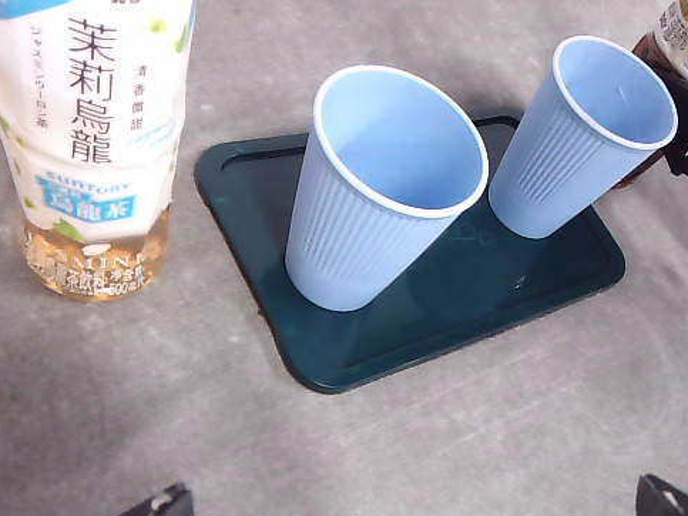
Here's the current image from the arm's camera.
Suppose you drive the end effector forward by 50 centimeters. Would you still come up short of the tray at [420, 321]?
Nope
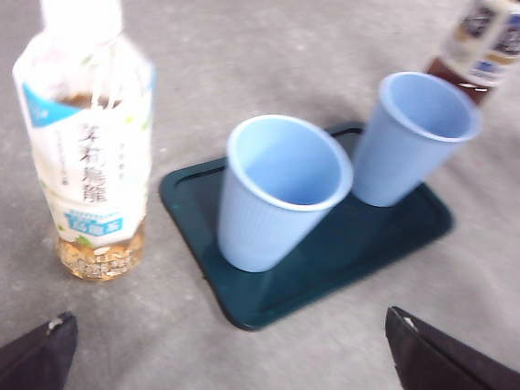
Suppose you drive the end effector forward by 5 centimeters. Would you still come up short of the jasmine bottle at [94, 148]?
Yep
